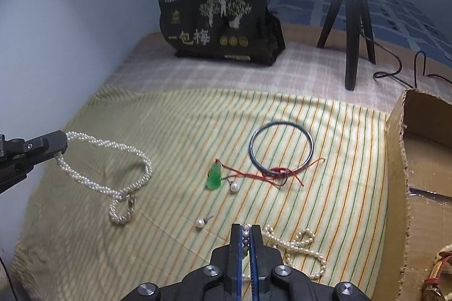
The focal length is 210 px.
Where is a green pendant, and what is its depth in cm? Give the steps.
Position in the image: (214, 180)
Opposite edges: (212, 190), (217, 162)
Apparent size = sqrt((217 - 212)**2 + (190 - 162)**2) = 28 px
Real size ~ 3.2 cm
Depth = focal length * real size / apparent size = 210 * 3.2 / 28 = 24.0 cm
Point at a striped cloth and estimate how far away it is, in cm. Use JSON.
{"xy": [75, 262], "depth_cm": 20.1}
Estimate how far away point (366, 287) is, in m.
0.14
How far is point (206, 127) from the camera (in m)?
0.26
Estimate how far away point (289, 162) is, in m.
0.21
